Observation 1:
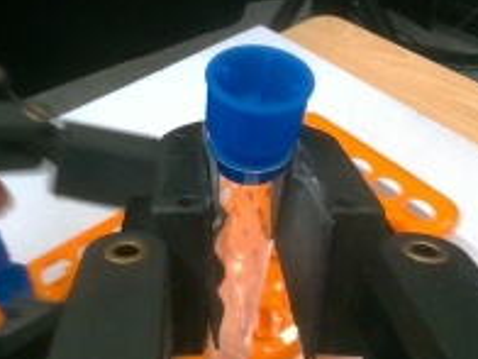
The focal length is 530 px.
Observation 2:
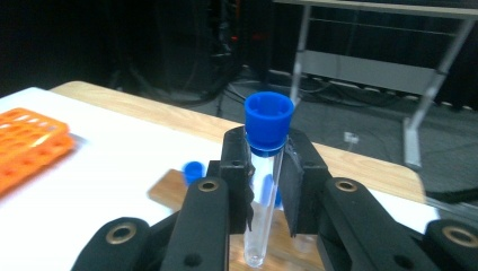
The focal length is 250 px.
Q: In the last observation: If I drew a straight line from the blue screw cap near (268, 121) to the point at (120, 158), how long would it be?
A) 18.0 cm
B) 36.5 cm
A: B) 36.5 cm
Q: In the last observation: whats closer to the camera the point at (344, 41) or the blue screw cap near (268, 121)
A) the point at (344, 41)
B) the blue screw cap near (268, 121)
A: B) the blue screw cap near (268, 121)
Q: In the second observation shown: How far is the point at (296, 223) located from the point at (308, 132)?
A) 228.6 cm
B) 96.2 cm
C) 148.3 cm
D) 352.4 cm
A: C) 148.3 cm
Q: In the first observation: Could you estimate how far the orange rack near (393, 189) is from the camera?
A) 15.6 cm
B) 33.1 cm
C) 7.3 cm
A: B) 33.1 cm
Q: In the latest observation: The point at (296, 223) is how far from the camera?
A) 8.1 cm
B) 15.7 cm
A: A) 8.1 cm
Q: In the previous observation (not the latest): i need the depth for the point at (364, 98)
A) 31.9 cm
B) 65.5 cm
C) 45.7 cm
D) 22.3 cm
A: C) 45.7 cm
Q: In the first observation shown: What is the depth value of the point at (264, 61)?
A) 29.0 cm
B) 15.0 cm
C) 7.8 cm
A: C) 7.8 cm
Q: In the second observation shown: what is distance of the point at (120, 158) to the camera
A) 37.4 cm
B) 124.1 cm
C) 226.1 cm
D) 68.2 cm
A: A) 37.4 cm
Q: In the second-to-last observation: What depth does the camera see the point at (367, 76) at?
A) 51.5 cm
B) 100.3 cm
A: A) 51.5 cm
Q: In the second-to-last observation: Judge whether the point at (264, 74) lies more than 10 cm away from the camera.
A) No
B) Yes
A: A) No
